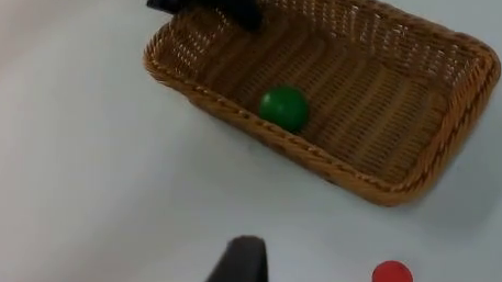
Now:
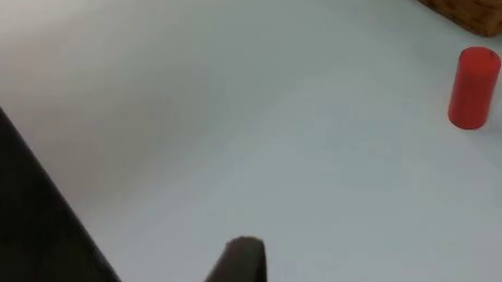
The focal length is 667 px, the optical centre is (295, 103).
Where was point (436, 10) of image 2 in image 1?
[337, 186]
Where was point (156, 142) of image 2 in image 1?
out of view
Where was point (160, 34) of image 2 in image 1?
out of view
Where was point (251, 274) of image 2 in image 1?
on the gripper
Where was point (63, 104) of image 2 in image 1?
out of view
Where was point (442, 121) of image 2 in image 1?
out of view
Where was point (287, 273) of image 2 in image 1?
out of view
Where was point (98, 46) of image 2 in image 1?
out of view
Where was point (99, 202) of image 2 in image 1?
out of view
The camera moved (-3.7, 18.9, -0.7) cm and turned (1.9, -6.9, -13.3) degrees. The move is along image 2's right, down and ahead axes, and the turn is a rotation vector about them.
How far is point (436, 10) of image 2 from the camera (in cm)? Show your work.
Match in image 1: (337, 186)
Lens distortion: small
With the camera's turn undone = (337, 186) rotated by (-1.9, 6.9, 13.3) degrees = (395, 227)
Shift in y = 227 - 10 = 217 px
Pixels from centre = 227 - 103 = 124 px
Depth = (focal length * move down - pixels from centre * move ahead) / shift = (667 * 18.9 - 124 * (-0.7)) / 217 = (12606.3 - (-86.8)) / 217 = 12693.1 / 217 = 58.5 cm
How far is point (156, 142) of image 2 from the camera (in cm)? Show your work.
Match in image 1: out of view, so can't triangulate
Depth by eye ~ 49.8 cm
